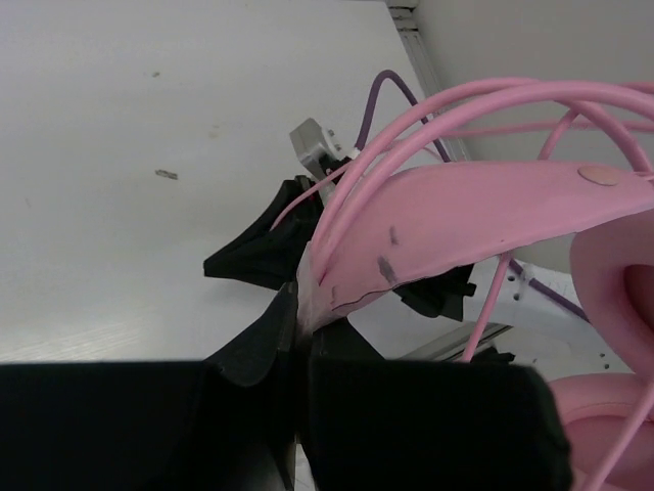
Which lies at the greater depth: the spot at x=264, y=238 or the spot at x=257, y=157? the spot at x=257, y=157
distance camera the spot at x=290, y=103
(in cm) about 71.0 centimetres
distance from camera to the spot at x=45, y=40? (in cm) about 56.6 centimetres
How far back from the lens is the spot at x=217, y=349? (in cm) about 55.8 centimetres
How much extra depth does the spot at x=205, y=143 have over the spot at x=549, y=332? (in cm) about 25.2 centimetres
